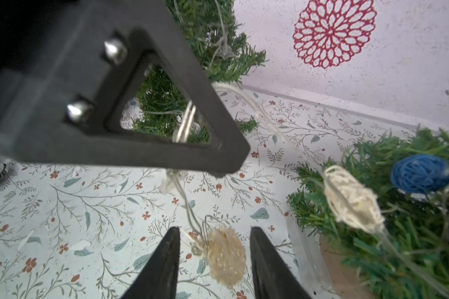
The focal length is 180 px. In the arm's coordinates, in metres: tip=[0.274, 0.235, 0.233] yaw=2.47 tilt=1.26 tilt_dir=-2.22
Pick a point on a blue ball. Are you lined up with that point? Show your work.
Blue ball: pixel (420, 174)
Where the gripper would land if lowered straight down: (226, 296)
Error right in the picture ≈ 0.142 m
Error up in the picture ≈ 0.040 m
Picture right, in the arm's axes = (cos(yaw), sin(yaw)) = (cos(2.47), sin(2.47)) = (-0.783, 0.622)
Picture up, in the arm's axes = (-sin(yaw), cos(yaw)) = (-0.622, -0.783)
Move = error right × picture right + error up × picture up = 0.142 × (-0.783, 0.622) + 0.040 × (-0.622, -0.783) = (-0.136, 0.057) m
New position = tip + move = (0.274, 0.235) + (-0.136, 0.057) = (0.138, 0.292) m
Distance to move = √((-0.136)² + 0.057²) = 0.147 m
Lined up (within 0.02 m)? 0.147 ≥ 0.02, so no
